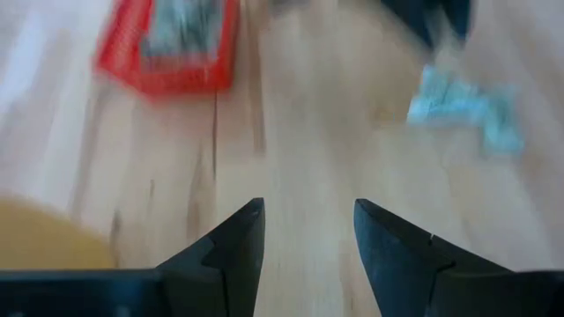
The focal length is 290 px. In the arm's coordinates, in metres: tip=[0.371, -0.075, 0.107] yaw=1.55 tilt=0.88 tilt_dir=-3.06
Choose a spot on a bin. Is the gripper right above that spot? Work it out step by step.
Bin: pixel (172, 44)
Where the gripper would land: (317, 260)
Error right in the picture ≈ -0.116 m
Error up in the picture ≈ 0.179 m
Picture right, in the arm's axes = (cos(yaw), sin(yaw)) = (cos(1.55), sin(1.55)) = (0.021, 1.000)
Picture up, in the arm's axes = (-sin(yaw), cos(yaw)) = (-1.000, 0.021)
Move = error right × picture right + error up × picture up = -0.116 × (0.021, 1.000) + 0.179 × (-1.000, 0.021) = (-0.181, -0.112) m
Goal = tip + move = (0.371, -0.075) + (-0.181, -0.112) = (0.190, -0.187) m
Length of the move = √((-0.181)² + (-0.112)²) = 0.213 m
Lined up (within 0.02 m)? 0.213 ≥ 0.02, so no
